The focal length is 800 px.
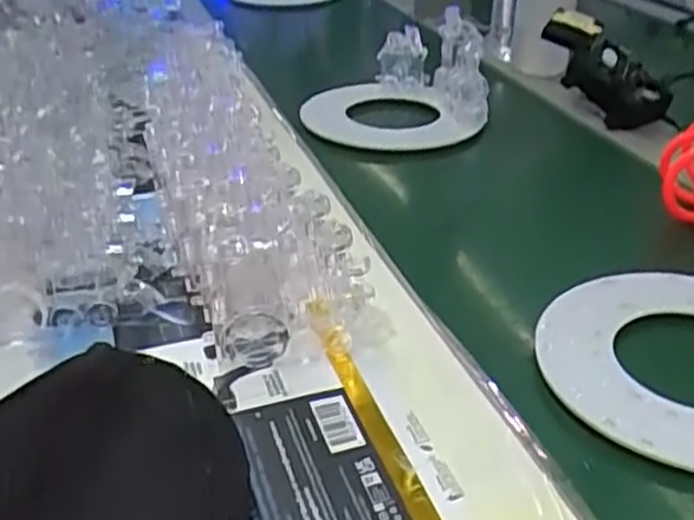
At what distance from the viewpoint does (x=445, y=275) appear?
3.525 feet

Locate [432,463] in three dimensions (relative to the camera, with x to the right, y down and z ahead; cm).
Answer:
(4.3, 10.4, 40.8)

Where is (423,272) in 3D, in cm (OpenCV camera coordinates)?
(10.1, 1.6, 104.8)

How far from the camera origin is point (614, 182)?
41.52 inches

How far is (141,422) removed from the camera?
0.40 metres

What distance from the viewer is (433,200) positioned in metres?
0.90

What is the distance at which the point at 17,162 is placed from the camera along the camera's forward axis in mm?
513

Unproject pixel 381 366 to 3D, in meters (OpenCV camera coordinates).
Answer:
(0.021, 0.064, 0.479)

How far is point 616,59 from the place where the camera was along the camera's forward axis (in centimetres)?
84.6

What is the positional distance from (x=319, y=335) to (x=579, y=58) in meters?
0.55

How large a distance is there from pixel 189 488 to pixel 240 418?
72 millimetres

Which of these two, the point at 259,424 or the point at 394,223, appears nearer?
the point at 259,424

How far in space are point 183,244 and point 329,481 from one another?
21.9 cm

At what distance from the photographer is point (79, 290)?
0.51 meters

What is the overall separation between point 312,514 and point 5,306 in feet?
0.84

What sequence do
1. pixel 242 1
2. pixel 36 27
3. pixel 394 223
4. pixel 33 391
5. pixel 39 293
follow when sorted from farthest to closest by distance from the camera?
pixel 242 1, pixel 36 27, pixel 394 223, pixel 39 293, pixel 33 391

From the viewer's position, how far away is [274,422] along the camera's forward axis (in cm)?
44.2

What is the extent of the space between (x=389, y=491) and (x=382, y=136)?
0.47 meters

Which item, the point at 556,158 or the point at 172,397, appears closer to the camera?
the point at 172,397

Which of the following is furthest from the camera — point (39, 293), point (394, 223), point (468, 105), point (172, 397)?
point (394, 223)

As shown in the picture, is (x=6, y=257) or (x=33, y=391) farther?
(x=6, y=257)

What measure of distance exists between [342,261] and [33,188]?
20.7cm

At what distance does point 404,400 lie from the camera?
1.472 ft
